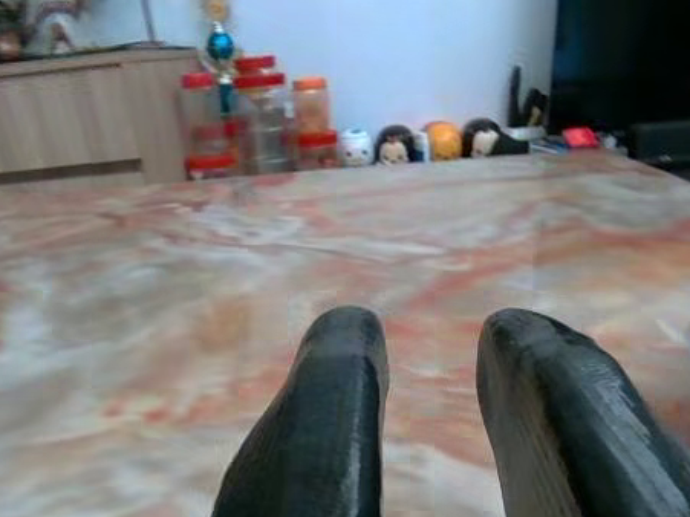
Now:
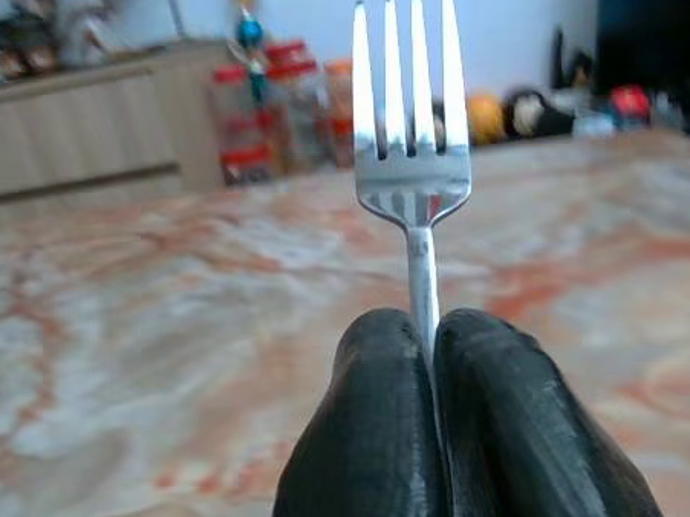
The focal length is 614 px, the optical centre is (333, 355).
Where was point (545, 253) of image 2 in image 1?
[496, 239]
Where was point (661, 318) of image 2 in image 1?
[602, 291]
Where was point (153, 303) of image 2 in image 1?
[109, 269]
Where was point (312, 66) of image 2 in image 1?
[281, 80]
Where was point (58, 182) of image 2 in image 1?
[16, 171]
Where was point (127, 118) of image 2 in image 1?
[92, 111]
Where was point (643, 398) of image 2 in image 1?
hidden
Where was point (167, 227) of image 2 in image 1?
[127, 208]
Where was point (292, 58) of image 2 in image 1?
[262, 72]
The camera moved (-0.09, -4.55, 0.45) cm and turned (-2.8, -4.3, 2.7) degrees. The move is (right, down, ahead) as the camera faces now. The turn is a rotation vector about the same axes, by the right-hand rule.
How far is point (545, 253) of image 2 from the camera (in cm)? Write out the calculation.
Match in image 1: (496, 239)
Lens distortion: small
With the camera's turn undone = (496, 239) rotated by (2.8, 4.3, -2.7) degrees = (542, 196)
Disparity in y = 196 - 253 = -57 px
Pixels from centre = 196 - 355 = -159 px
Depth = (focal length * move down - pixels from centre * move ahead) / disparity = (614 * (-4.55) - (-159) * 0.45) / (-57) = (-2793.7 - (-71.55)) / (-57) = -2722.15 / (-57) = 47.8 cm
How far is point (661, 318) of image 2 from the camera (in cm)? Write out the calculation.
Match in image 1: (602, 291)
Lens distortion: small
With the camera's turn undone = (602, 291) rotated by (2.8, 4.3, -2.7) degrees = (657, 243)
Disparity in y = 243 - 318 = -75 px
Pixels from centre = 243 - 355 = -112 px
Depth = (focal length * move down - pixels from centre * move ahead) / disparity = (614 * (-4.55) - (-112) * 0.45) / (-75) = (-2793.7 - (-50.4)) / (-75) = -2743.3 / (-75) = 36.6 cm
